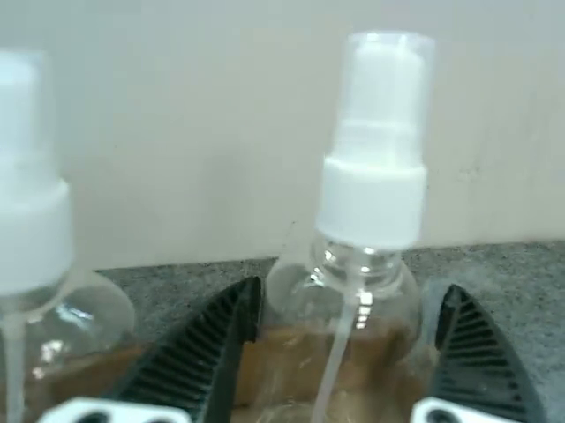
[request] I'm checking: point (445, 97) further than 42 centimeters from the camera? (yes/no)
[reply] no
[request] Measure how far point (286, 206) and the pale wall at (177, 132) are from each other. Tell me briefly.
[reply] roughly 7.4 centimeters
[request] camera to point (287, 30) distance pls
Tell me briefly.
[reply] Maybe 18.8 centimeters.
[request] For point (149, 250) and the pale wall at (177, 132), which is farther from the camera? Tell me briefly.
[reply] Point (149, 250) sits farther back.
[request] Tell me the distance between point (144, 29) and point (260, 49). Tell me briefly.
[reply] 5.3 centimeters or so.
